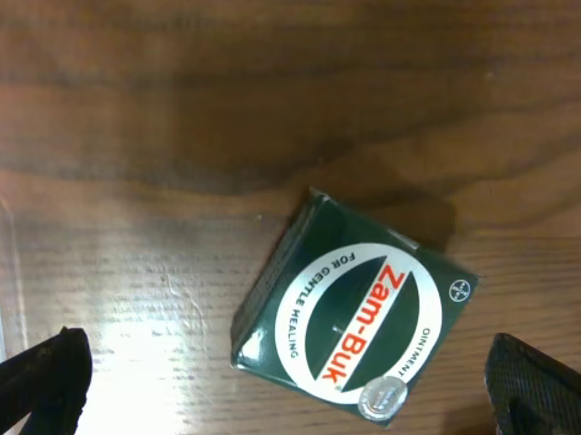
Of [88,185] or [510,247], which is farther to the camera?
[510,247]

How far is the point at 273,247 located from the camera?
146 mm

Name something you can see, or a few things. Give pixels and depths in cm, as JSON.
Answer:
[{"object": "green Zam-Buk box", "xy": [353, 300], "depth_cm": 12.6}]

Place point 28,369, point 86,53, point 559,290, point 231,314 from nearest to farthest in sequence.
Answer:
point 28,369 → point 86,53 → point 231,314 → point 559,290

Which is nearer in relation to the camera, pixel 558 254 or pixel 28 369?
pixel 28 369

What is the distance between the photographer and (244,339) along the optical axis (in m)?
0.126

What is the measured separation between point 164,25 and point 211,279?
86mm

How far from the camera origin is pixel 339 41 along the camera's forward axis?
137 mm

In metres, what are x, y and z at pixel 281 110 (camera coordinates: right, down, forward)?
(-0.003, -0.037, 0.138)

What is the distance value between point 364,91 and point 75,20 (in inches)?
3.77

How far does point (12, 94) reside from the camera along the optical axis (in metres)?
0.123

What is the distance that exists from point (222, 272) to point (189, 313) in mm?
19

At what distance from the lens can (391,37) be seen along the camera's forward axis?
139 millimetres

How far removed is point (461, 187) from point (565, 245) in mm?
55

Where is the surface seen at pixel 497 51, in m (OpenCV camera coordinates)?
(0.076, -0.061, 0.146)

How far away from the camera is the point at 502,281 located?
0.163 metres

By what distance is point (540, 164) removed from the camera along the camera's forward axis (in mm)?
157

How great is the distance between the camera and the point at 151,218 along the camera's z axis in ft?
0.450
